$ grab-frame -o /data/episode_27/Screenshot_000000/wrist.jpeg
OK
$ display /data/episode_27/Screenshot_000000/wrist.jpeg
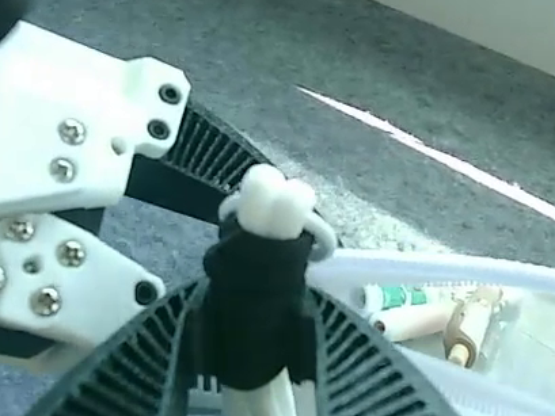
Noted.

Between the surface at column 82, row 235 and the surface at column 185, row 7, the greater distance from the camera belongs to the surface at column 185, row 7.
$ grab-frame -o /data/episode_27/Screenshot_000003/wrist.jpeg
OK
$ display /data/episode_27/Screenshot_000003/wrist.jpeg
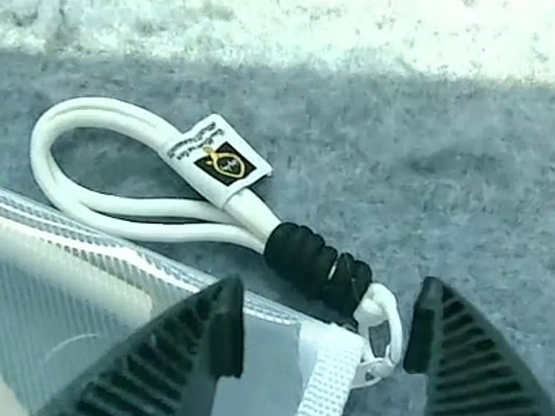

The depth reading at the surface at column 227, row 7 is 230 millimetres.
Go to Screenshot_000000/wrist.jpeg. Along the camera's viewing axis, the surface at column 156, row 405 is 90 millimetres out.
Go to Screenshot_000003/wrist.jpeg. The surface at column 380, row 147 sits 209 millimetres from the camera.
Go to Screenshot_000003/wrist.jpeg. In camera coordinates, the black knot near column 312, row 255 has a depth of 184 millimetres.
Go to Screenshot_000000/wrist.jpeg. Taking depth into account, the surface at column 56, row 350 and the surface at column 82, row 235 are 25 millimetres apart.
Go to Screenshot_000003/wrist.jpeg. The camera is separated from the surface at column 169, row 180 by 205 millimetres.
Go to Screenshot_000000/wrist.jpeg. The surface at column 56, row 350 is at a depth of 129 millimetres.
